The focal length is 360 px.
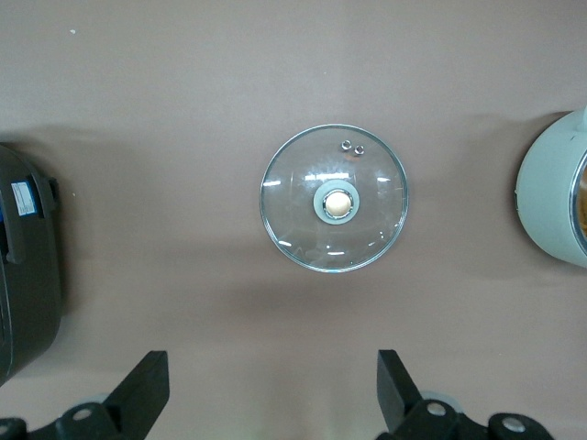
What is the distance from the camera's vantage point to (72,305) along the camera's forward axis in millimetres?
600

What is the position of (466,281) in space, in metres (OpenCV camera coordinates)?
(0.290, 0.099, 0.603)

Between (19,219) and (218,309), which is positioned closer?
(19,219)

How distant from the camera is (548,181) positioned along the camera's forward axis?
49.0cm

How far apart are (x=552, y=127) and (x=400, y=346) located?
1.386 feet

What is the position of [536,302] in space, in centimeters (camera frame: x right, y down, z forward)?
(41.6, 13.6, 61.1)

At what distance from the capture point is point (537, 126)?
0.558 metres

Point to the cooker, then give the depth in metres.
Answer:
(23, 267), 0.470 metres

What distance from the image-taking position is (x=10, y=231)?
438 millimetres

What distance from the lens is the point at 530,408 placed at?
2.130 ft

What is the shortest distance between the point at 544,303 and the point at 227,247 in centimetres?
55.4

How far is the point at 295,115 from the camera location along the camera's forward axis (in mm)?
549

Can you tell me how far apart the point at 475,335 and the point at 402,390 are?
1.948ft

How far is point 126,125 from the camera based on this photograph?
0.548 m

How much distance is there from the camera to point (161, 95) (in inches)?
21.27

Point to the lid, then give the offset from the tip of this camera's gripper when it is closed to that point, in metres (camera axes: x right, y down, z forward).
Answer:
(335, 199), offset (0.069, -0.099, 0.371)

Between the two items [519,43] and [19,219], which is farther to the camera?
[519,43]

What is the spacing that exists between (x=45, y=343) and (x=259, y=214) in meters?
0.382
